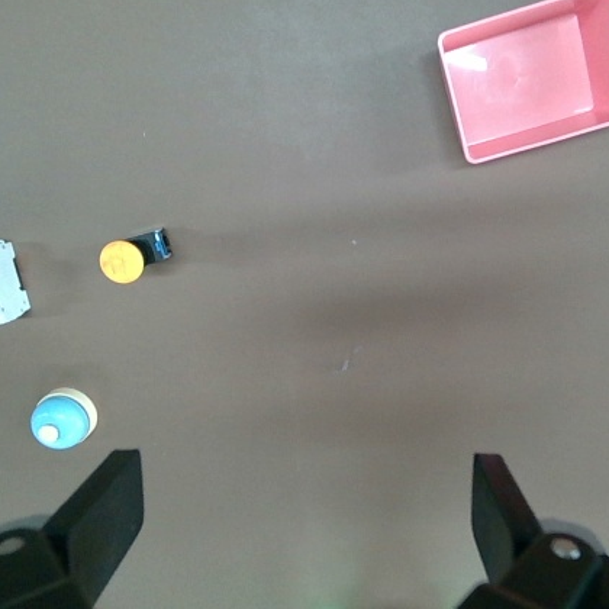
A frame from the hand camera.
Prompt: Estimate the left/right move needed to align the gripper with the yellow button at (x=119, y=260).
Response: 19.0 cm to the left.

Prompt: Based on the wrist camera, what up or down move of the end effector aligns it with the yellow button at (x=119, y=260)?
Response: 2.4 cm up.

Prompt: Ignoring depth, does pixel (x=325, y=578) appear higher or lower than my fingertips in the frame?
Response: Lower.

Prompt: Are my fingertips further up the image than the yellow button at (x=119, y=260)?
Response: No.

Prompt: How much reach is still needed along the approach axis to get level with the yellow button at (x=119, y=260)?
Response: Approximately 33.9 cm.

